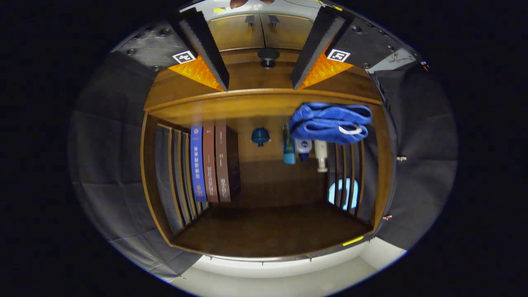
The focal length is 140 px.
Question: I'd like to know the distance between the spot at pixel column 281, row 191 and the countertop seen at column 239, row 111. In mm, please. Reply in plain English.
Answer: Around 432 mm.

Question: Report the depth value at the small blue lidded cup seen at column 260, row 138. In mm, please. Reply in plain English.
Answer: 444 mm.

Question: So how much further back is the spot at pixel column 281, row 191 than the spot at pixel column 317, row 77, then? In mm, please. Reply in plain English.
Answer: My estimate is 433 mm.

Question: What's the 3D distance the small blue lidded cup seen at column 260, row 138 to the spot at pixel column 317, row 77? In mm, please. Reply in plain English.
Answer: I get 344 mm.

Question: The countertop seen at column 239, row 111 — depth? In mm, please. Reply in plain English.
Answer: Somewhere near 289 mm.

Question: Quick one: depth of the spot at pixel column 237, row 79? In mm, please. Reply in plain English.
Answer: 206 mm, roughly.

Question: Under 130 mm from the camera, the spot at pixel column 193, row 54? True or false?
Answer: True.

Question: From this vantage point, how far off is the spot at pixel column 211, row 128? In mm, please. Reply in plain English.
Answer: Around 404 mm.

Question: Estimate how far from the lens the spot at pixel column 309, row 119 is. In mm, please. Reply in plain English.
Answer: Around 266 mm.

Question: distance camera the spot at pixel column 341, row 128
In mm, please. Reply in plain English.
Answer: It's roughly 255 mm from the lens.

